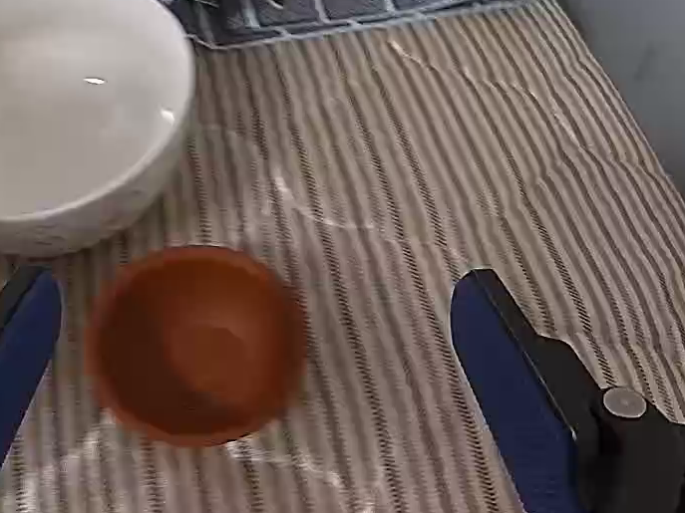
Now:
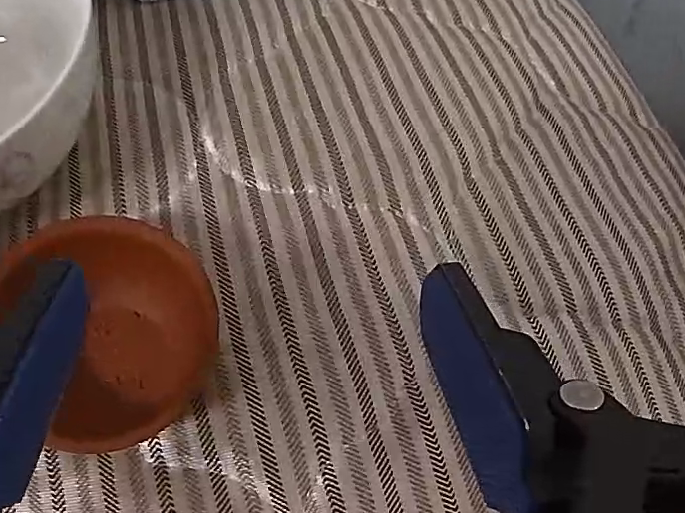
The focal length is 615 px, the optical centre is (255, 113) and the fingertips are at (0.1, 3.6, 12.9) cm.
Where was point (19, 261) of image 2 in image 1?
[123, 286]
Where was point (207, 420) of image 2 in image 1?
[288, 421]
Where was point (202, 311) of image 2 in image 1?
[281, 328]
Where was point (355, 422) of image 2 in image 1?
[410, 422]
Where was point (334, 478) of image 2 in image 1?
[393, 468]
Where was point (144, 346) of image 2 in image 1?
[230, 358]
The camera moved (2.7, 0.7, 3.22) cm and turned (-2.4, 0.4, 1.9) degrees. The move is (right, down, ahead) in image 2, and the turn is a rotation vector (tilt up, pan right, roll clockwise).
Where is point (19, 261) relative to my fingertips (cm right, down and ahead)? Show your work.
Match in image 1: (123, 286)
Lens distortion: too large to triangulate
Depth ≈ 16.7 cm
Right of the camera ≈ -6.9 cm
Down from the camera ≈ 4.3 cm
Offset = (right, down, depth) − fingertips = (-6.9, 4.3, 16.7) − (0.1, 3.6, 12.9) = (-7.0, 0.7, 3.8) cm
Would the fingertips close on that exact spot? no
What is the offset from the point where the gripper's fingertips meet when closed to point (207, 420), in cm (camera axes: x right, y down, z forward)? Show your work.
Match in image 1: (288, 421)
Lens distortion: too large to triangulate
Depth ≈ 16.4 cm
Right of the camera ≈ -1.4 cm
Down from the camera ≈ 9.0 cm
Offset = (right, down, depth) − fingertips = (-1.4, 9.0, 16.4) − (0.1, 3.6, 12.9) = (-1.5, 5.4, 3.5) cm
Would the fingertips close on that exact spot? no
